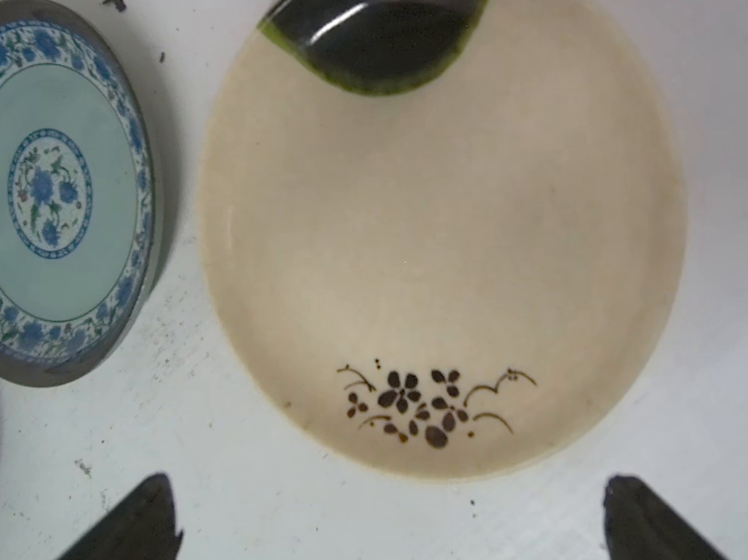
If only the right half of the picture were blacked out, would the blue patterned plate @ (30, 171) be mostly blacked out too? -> No
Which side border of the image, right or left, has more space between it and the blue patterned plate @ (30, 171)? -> Right
